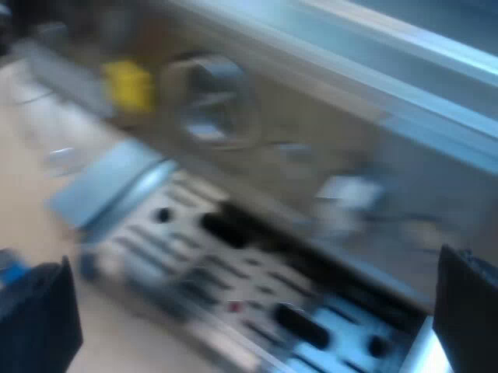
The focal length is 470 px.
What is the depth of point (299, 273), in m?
0.40
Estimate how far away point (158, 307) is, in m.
0.40
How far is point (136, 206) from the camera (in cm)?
45.4
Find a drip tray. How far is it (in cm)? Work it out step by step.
Location: (232, 291)
Endpoints: (216, 352), (286, 252)
Size in the image = √((286 − 216)² + (352 − 252)²) = 122 px
Real size ≈ 10.1 cm
Depth = focal length × real size ÷ size in the image = 470 × 10.1 ÷ 122 = 38.9 cm
